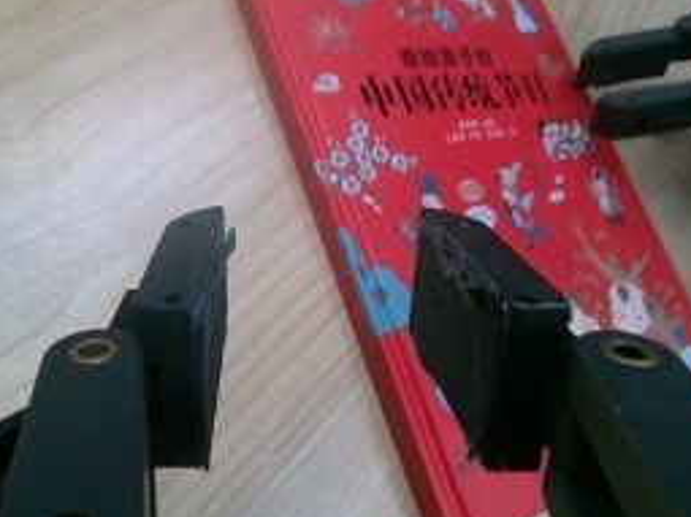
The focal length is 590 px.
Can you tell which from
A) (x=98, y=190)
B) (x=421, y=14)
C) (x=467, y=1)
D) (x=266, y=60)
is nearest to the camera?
(x=98, y=190)

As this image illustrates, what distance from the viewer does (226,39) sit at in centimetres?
21.2

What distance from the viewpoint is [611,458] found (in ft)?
0.212

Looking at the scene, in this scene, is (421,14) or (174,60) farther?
(421,14)

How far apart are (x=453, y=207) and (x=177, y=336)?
0.170m

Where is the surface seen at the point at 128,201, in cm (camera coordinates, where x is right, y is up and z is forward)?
(-6.6, 1.7, 17.1)

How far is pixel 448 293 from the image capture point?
0.308 feet

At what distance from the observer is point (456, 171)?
237 mm

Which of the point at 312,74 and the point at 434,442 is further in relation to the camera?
the point at 312,74

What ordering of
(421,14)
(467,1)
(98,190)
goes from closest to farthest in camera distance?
(98,190) → (421,14) → (467,1)

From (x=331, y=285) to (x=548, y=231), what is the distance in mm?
104

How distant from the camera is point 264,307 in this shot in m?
0.184

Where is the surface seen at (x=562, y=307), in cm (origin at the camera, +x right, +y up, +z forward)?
(2.6, -0.6, 7.6)

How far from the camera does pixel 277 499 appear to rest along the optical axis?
16.7 cm

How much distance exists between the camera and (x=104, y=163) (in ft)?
0.560

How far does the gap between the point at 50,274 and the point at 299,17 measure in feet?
0.437

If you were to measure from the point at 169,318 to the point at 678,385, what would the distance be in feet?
0.193

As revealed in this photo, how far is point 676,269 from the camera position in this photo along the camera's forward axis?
1.030 ft

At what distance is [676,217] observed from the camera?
0.330 m

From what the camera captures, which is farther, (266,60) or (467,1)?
(467,1)

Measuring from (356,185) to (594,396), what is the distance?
0.478ft

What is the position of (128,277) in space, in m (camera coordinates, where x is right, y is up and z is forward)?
(-0.063, -0.006, 0.164)

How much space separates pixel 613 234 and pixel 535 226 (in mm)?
50
